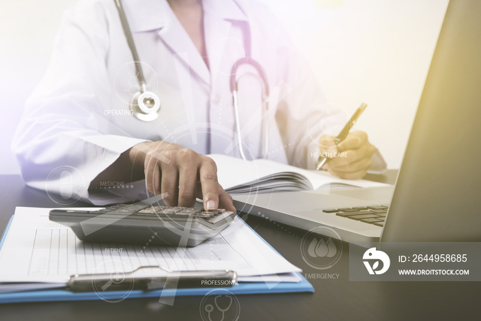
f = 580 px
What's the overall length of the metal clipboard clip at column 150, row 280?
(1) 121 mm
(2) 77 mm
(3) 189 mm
1
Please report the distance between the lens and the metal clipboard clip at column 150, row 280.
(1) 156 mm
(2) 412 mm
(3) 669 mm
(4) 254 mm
2
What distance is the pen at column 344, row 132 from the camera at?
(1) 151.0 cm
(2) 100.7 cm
2
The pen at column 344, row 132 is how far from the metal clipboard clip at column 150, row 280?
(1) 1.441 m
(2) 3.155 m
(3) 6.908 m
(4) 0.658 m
4
